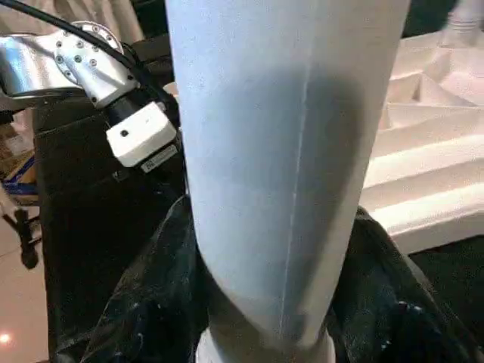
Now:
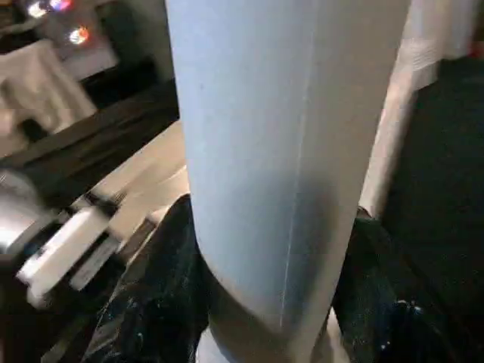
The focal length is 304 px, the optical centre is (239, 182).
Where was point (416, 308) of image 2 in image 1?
on the gripper
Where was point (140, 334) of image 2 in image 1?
on the gripper
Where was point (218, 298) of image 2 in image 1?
on the gripper
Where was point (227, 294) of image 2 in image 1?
on the gripper
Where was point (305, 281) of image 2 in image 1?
on the gripper
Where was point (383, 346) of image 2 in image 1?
on the gripper
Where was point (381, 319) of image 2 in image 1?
on the gripper
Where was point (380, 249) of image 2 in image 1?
on the gripper
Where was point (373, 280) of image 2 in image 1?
on the gripper
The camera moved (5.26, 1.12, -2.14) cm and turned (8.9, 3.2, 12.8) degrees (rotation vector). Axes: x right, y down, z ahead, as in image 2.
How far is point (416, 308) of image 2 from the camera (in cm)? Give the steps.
Match in image 1: it moves with the camera, so can't triangulate
Depth ≈ 5.4 cm
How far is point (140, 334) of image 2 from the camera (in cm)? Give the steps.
Match in image 1: it moves with the camera, so can't triangulate
Depth ≈ 5.1 cm
